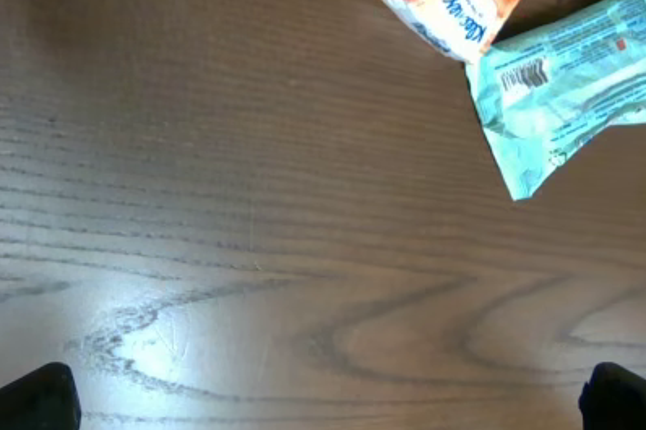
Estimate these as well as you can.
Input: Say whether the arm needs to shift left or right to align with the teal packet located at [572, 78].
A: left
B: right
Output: B
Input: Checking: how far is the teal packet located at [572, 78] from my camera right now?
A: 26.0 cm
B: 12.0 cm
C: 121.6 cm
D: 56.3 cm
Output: A
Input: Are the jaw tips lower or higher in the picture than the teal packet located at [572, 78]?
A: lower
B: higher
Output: A
